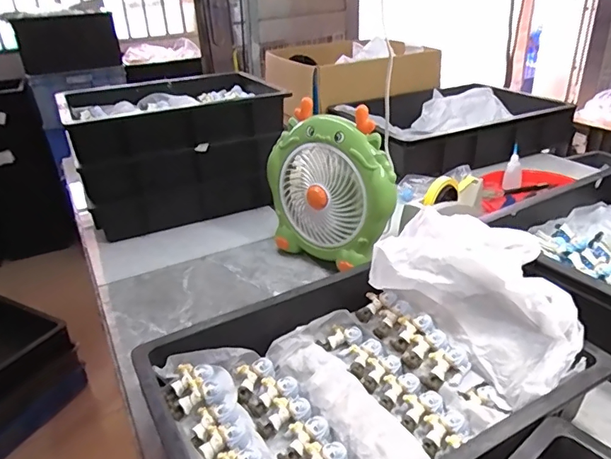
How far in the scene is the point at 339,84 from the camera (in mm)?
1572

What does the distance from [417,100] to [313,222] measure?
98.0 centimetres

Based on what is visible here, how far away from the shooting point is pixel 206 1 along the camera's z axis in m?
2.472

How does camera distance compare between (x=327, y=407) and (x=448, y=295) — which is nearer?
(x=327, y=407)

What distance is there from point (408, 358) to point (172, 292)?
0.484 metres

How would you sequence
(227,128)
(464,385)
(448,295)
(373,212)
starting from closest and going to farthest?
(464,385) → (448,295) → (373,212) → (227,128)

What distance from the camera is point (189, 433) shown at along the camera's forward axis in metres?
0.535

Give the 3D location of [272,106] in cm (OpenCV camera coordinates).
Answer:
(-7.6, -28.4, 109.7)

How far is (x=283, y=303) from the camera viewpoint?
63.3 centimetres

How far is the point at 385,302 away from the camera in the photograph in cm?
67.8

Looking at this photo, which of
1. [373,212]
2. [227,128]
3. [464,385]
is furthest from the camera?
[227,128]

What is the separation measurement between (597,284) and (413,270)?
0.216 metres

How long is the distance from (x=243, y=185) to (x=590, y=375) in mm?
887

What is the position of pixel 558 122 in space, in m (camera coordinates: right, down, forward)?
(0.697, -0.295, 1.306)

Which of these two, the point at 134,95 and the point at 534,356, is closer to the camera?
the point at 534,356

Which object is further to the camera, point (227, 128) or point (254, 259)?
point (227, 128)

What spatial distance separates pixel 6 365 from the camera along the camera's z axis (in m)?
2.111

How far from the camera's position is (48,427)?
202.1cm

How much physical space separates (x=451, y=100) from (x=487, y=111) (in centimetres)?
11.7

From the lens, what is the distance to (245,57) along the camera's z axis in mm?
1674

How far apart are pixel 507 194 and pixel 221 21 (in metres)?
2.177

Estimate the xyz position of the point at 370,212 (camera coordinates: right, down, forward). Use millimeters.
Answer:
(106, -27, 765)

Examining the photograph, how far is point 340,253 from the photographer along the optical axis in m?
0.835
